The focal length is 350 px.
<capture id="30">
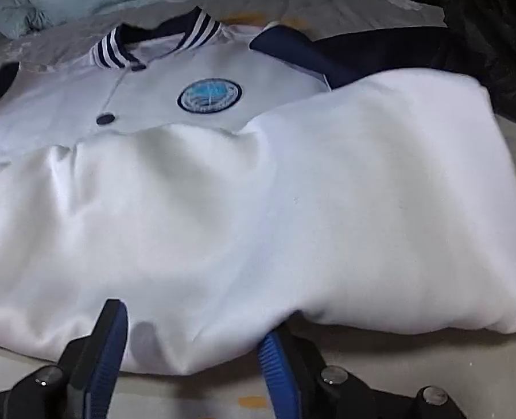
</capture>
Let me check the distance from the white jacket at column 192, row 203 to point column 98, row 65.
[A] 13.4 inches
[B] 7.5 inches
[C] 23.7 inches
A

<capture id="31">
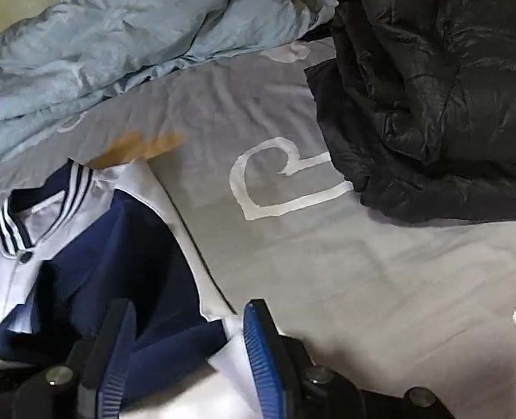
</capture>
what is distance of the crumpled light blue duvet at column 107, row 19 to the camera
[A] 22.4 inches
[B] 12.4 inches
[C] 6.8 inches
A

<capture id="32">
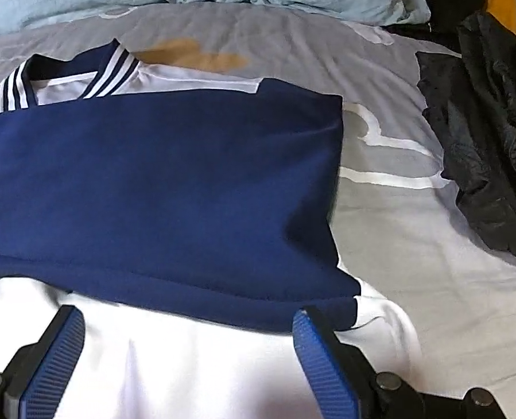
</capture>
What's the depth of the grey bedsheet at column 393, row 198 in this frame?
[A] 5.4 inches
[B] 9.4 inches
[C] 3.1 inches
B

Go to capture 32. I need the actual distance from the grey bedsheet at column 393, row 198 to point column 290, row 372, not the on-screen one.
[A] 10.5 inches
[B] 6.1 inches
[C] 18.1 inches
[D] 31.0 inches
B

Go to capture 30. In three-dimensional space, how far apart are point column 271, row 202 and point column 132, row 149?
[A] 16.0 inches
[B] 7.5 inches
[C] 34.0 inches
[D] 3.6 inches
D

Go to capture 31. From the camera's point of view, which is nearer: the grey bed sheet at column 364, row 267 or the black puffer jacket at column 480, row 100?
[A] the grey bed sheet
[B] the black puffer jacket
B

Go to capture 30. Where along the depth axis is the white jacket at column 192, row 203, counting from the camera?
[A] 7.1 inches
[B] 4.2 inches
A

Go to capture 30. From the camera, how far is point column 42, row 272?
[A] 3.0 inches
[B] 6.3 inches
B

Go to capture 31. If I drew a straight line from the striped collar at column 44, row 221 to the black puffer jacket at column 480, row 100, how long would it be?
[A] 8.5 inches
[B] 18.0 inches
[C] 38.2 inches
B

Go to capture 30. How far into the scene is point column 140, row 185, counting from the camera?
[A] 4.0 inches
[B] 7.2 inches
B

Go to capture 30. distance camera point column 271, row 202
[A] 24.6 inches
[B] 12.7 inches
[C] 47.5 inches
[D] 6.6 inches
D

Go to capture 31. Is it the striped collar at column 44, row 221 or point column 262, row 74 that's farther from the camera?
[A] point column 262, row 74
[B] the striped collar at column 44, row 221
A

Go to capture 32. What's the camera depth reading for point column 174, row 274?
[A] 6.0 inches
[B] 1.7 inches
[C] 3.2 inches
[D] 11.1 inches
A

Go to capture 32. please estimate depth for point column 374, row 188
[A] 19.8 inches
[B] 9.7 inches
B

